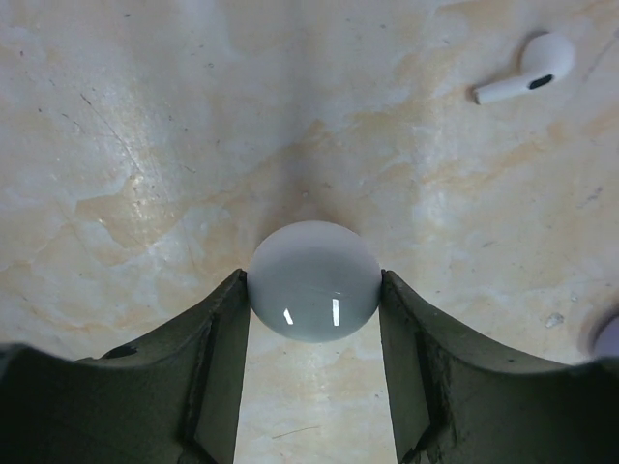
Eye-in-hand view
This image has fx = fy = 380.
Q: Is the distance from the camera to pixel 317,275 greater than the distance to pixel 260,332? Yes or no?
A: No
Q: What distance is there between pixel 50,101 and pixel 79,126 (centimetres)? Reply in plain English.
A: The Euclidean distance from pixel 50,101 to pixel 79,126 measures 1.1 cm.
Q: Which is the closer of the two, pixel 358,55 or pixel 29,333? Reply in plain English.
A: Comparing pixel 358,55 and pixel 29,333, the smaller distance from the camera belongs to pixel 358,55.
